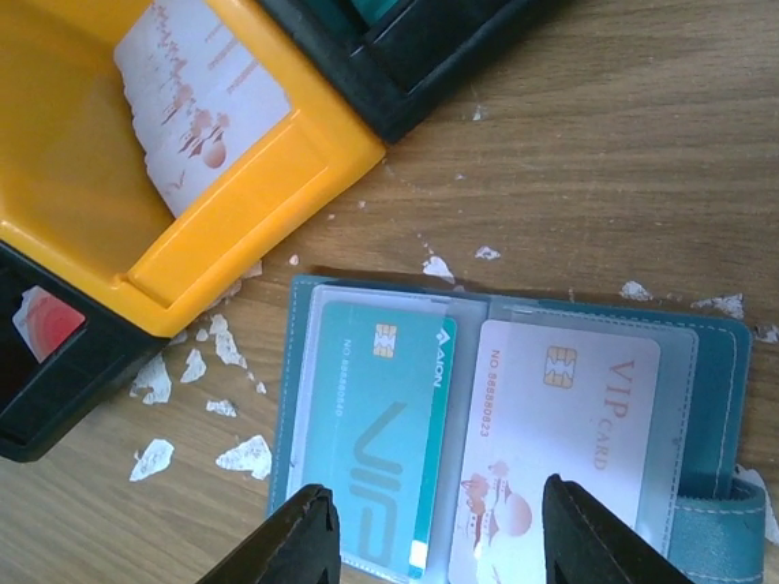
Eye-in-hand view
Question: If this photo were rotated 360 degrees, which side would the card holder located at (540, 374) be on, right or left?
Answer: Right.

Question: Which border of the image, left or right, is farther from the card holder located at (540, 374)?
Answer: Left.

